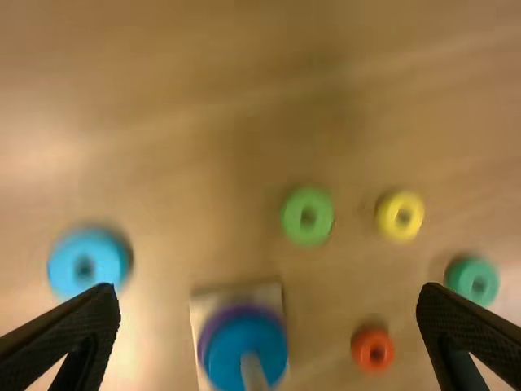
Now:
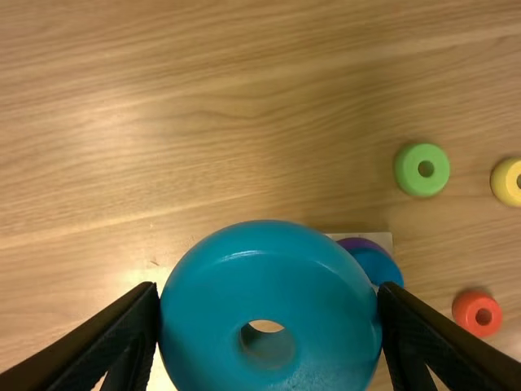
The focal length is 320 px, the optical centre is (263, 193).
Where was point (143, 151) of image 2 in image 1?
out of view
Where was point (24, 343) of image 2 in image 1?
out of view
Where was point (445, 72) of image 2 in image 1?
[323, 113]
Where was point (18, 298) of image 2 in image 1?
out of view
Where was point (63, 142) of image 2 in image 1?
out of view
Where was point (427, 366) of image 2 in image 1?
on the gripper
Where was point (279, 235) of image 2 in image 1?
moved
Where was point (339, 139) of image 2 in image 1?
[220, 194]
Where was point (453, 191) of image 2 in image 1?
[341, 231]
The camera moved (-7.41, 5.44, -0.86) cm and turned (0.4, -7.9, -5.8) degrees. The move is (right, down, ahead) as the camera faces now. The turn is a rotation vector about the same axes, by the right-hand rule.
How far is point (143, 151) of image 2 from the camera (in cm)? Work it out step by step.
In image 1: out of view, so can't triangulate
Depth: about 30.2 cm
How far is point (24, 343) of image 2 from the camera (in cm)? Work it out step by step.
In image 1: out of view, so can't triangulate
Depth: about 28.7 cm
